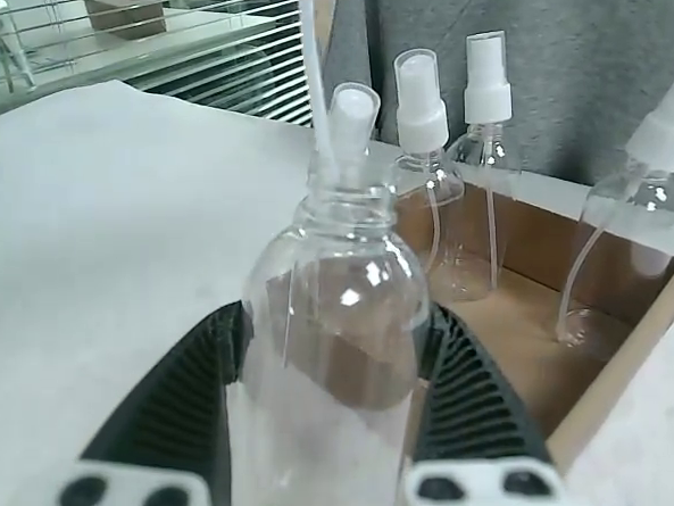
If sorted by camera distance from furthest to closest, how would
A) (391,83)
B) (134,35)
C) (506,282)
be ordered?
1. (134,35)
2. (391,83)
3. (506,282)

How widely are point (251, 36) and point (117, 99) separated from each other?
1.014ft

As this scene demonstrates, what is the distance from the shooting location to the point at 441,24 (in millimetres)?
417

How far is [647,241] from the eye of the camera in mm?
232

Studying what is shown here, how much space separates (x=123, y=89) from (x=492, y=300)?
2.013 ft

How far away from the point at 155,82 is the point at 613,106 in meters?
0.64

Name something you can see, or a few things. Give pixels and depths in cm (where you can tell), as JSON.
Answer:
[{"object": "box", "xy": [535, 296], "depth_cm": 32.5}, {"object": "clear bottle", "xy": [337, 313]}, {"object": "thin dip tube", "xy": [313, 74]}]

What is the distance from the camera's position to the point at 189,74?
2.702ft

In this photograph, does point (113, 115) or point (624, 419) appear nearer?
point (624, 419)

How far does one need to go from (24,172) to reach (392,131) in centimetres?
35.7

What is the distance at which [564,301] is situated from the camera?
11.19 inches

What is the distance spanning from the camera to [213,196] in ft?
1.49

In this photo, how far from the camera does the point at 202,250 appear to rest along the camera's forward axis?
1.258ft

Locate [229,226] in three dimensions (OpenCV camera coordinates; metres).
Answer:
(-0.086, -0.021, 0.411)

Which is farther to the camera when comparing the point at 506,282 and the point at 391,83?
the point at 391,83

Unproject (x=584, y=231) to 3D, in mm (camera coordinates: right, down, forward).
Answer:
(121, -11, 249)

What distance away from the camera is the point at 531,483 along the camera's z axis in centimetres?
7.6

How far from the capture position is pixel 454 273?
0.31 m
